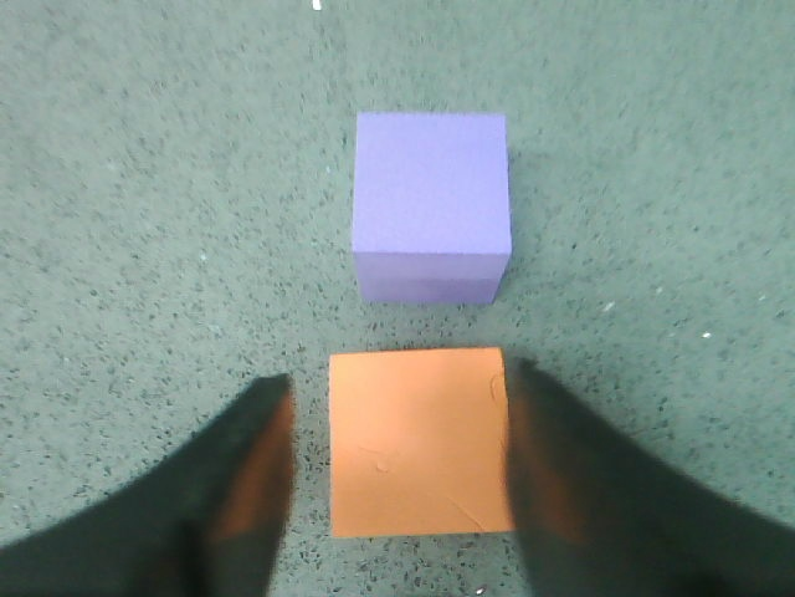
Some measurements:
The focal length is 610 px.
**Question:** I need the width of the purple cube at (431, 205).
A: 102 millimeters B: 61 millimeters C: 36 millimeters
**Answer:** B

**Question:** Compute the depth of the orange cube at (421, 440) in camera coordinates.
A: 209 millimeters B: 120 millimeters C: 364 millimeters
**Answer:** A

